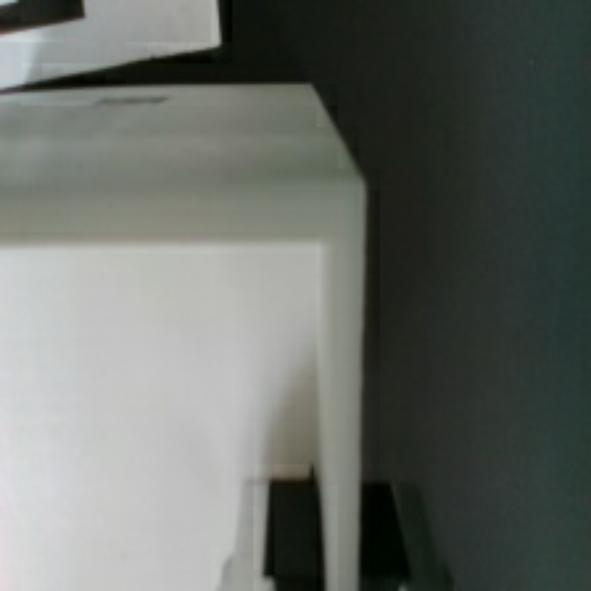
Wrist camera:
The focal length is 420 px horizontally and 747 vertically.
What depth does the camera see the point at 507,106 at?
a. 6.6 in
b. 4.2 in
a
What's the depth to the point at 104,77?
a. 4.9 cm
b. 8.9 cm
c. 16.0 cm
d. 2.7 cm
c
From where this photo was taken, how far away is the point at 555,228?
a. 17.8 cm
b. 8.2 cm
a
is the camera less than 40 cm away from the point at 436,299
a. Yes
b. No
a
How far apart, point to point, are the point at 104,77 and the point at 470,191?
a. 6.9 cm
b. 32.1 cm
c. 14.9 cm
c
